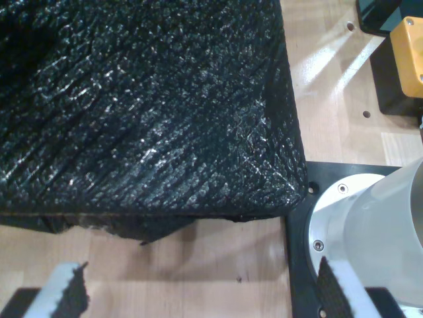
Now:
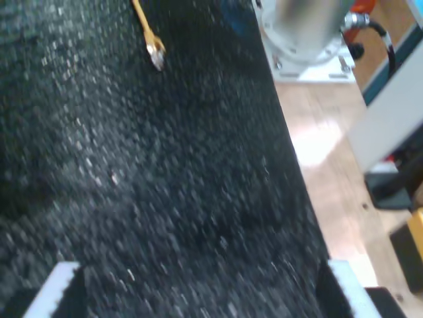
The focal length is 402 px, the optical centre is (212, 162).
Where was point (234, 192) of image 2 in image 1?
out of view
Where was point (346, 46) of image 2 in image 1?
out of view
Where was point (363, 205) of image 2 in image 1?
[349, 24]
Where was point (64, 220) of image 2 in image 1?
out of view
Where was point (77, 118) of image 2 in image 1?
out of view
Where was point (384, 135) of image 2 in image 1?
out of view
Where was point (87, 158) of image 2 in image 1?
out of view
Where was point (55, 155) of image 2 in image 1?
out of view
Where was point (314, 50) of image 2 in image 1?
out of view
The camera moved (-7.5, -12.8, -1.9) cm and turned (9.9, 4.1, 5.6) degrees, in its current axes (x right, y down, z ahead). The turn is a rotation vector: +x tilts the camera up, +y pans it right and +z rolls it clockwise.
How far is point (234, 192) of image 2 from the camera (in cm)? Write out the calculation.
Same point in image 1: out of view, so can't triangulate
Depth ≈ 35.8 cm
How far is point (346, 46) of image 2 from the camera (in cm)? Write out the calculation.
Same point in image 1: out of view, so can't triangulate
Depth ≈ 60.5 cm
